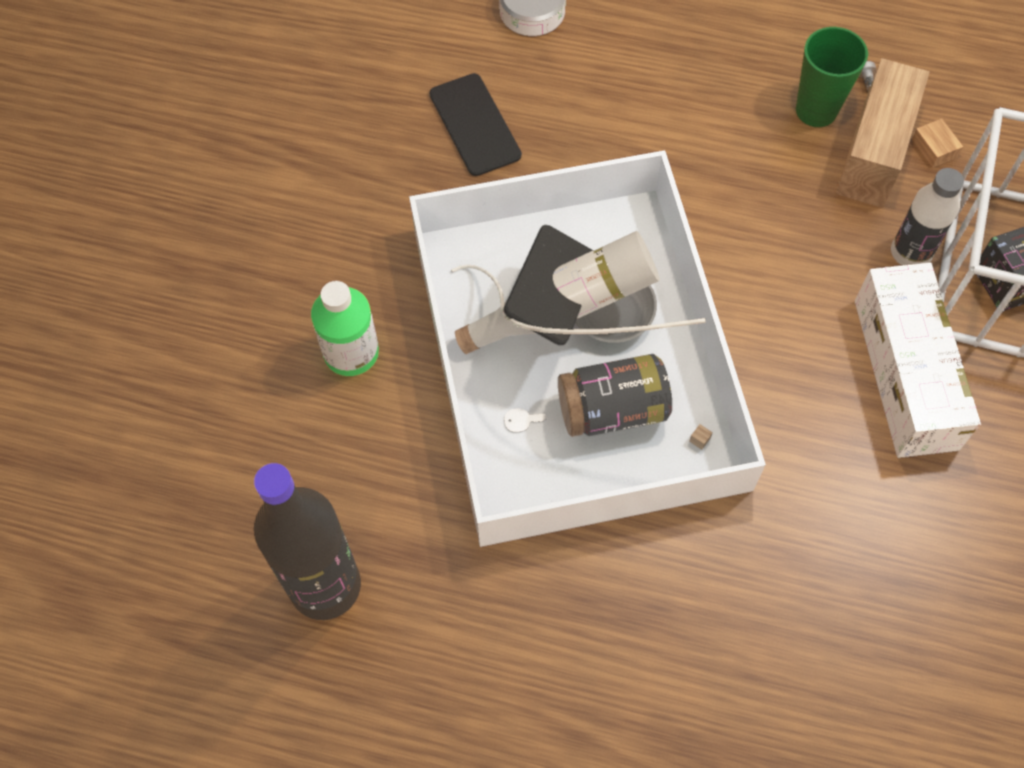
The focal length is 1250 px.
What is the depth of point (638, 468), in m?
1.36
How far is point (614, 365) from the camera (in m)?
1.34
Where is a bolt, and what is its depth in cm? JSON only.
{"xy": [868, 73], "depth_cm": 157.0}
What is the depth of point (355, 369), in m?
1.40
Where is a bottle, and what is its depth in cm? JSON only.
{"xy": [580, 286], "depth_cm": 134.4}
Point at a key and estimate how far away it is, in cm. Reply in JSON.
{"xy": [521, 420], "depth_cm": 138.1}
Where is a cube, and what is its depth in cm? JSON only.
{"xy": [700, 436], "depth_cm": 135.6}
